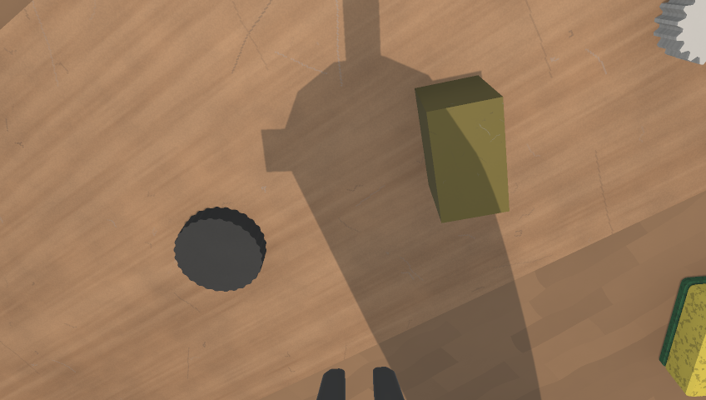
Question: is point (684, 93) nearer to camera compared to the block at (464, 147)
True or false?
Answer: False.

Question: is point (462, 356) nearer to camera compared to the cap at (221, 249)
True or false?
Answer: False.

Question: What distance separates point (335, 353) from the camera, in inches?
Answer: It's about 12.1in away.

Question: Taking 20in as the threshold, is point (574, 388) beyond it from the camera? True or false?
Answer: False.

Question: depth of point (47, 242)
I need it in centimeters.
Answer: Close to 26.6cm.

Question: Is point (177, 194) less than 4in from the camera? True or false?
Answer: False.

